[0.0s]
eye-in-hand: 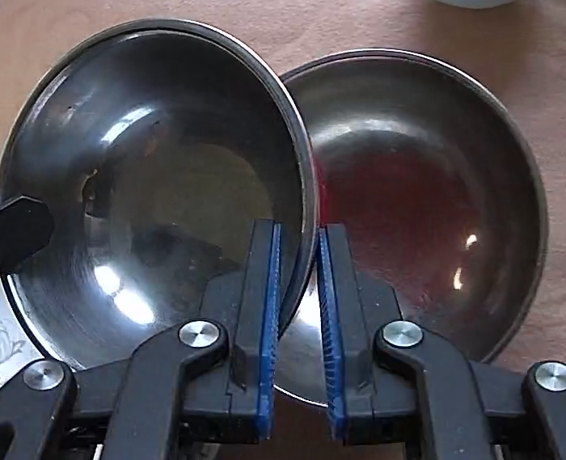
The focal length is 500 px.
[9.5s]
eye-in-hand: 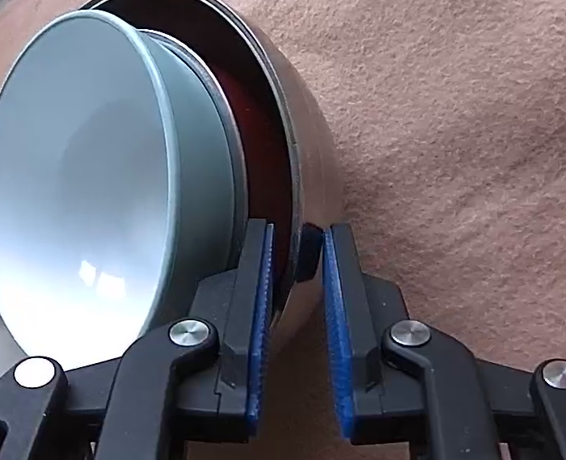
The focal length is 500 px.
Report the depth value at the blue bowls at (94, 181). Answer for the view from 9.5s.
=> 163 mm from the camera.
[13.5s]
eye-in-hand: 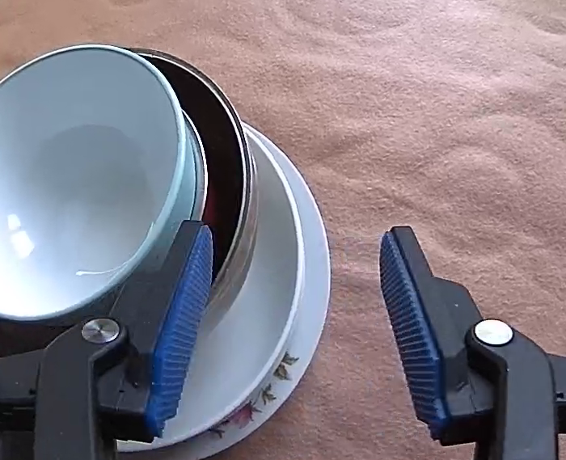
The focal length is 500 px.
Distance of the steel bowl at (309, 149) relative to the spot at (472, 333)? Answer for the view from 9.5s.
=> Straight line: 90 mm.
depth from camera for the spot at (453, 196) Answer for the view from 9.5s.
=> 167 mm from the camera.
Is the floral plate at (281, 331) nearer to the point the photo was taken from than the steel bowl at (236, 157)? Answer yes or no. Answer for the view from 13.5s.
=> no
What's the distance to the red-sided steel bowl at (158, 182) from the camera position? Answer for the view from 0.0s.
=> 172 mm or so.
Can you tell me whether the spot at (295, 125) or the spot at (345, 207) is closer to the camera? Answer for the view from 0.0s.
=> The nearer one is the spot at (295, 125).
